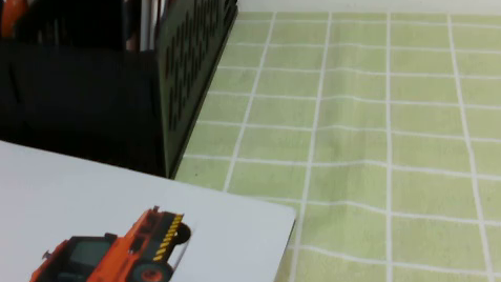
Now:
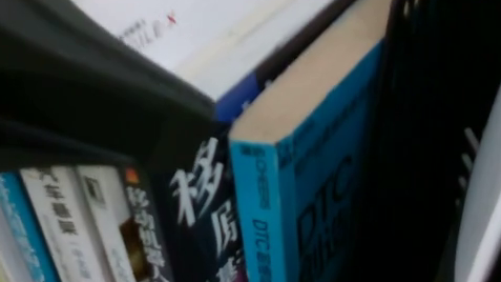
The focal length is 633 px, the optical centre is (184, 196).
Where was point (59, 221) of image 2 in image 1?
out of view
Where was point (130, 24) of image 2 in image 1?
out of view
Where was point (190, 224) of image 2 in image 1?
out of view
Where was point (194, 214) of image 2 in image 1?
out of view
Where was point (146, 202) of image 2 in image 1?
out of view
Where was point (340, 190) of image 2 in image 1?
out of view
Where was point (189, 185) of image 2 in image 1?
out of view
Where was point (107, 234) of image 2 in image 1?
out of view
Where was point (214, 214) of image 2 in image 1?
out of view
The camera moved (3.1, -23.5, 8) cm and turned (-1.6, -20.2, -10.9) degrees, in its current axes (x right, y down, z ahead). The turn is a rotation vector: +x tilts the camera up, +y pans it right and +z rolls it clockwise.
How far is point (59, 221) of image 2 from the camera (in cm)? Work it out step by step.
Match in image 1: out of view, so can't triangulate
Estimated depth ≈ 26.3 cm
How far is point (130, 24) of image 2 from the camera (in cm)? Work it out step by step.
Match in image 1: out of view, so can't triangulate
Estimated depth ≈ 23.9 cm
